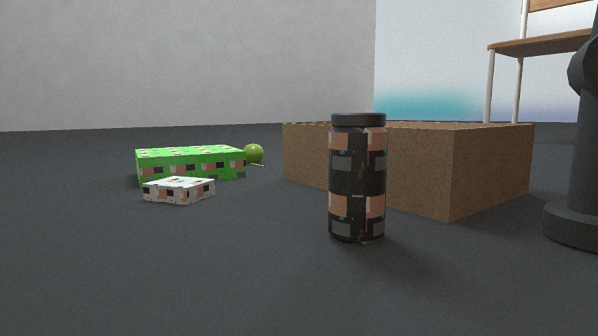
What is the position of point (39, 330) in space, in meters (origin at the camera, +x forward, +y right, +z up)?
(0.223, -0.174, -0.109)

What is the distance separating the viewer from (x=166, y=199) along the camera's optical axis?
0.537 metres

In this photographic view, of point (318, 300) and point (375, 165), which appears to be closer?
point (318, 300)

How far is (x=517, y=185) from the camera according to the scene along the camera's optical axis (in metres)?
0.550

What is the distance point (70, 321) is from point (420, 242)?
0.324m

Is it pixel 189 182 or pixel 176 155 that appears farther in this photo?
pixel 176 155

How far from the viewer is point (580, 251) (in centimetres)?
34.0

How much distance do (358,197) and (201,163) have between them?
1.443ft

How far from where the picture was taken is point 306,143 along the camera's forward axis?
65.2cm

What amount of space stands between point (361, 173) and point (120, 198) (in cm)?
43.8

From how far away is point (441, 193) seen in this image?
0.433 metres

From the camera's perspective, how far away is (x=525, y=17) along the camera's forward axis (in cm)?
178.5

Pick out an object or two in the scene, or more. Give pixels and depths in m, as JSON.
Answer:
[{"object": "jar", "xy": [357, 177], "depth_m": 0.344}, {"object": "box", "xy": [191, 163], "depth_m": 0.686}]

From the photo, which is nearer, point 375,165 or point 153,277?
point 153,277

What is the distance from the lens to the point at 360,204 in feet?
1.143

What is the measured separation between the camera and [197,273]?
0.300 metres

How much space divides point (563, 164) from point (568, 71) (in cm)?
65.6

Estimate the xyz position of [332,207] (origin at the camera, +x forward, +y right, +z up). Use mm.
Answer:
(369, 37, -43)
